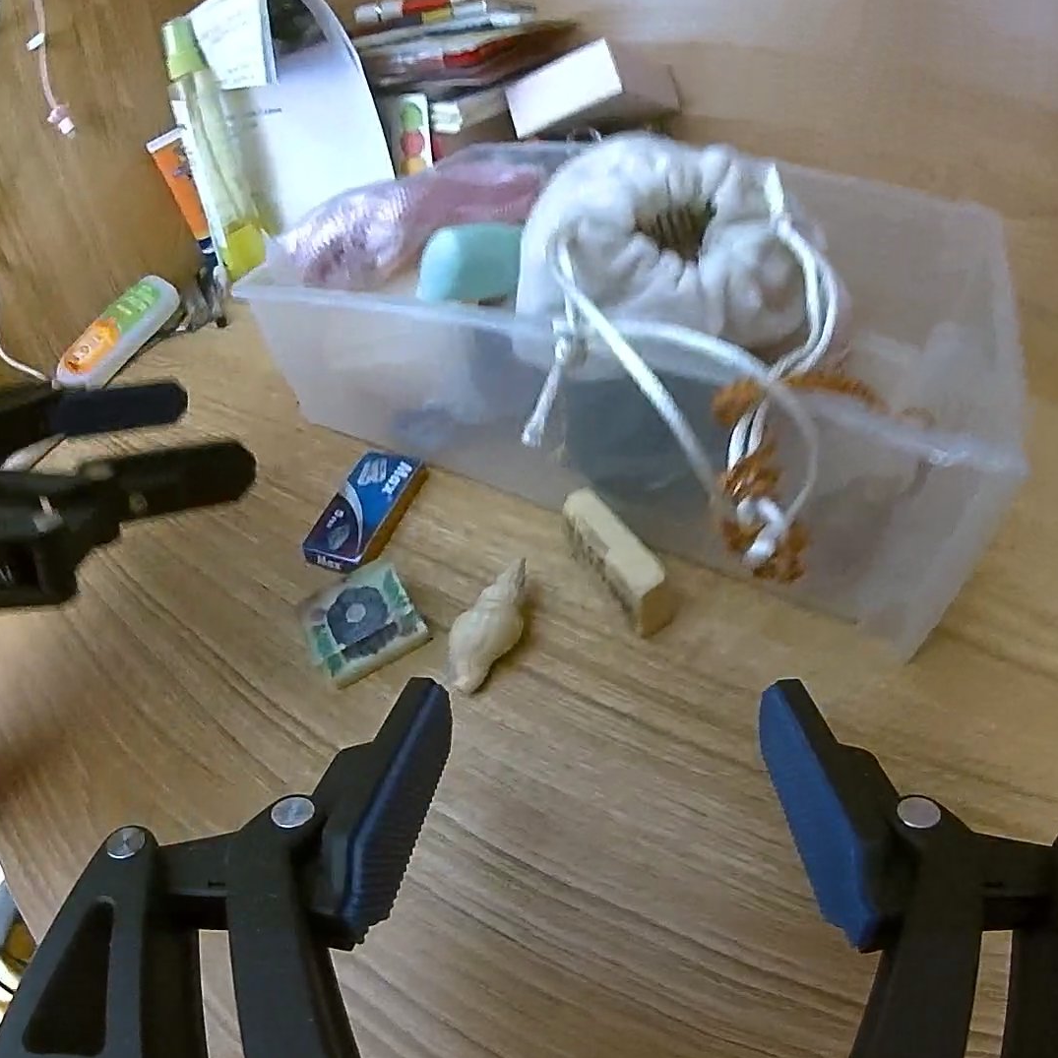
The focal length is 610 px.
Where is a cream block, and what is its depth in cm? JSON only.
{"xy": [617, 558], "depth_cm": 15.8}
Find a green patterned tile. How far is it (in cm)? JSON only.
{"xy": [361, 622], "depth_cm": 16.4}
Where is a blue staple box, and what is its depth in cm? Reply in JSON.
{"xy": [366, 509], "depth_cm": 20.0}
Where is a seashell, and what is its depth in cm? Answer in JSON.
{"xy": [494, 627], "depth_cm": 16.1}
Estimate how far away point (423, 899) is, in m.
0.127
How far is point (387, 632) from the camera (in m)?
0.163
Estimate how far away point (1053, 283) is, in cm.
25.9
